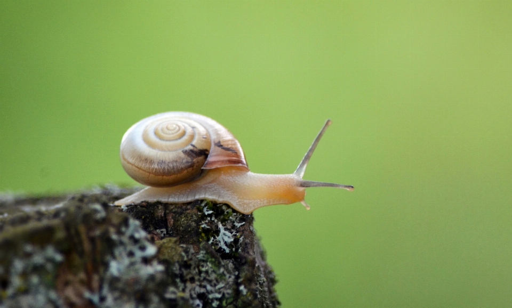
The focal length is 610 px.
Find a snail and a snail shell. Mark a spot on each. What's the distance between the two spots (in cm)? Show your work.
Snail: at (204, 164), depth ≈ 6.6 cm
Snail shell: at (177, 148), depth ≈ 6.5 cm
Offset across the image ≈ 0.3 cm
Depth offset = 6.6 − 6.5 = 0.1 cm
Total distance = √(offset across the image² + depth offset²) = √(0.3² + 0.1²) = 0.3 cm
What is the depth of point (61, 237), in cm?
4.1
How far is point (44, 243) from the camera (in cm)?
4.0
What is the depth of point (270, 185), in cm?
7.0
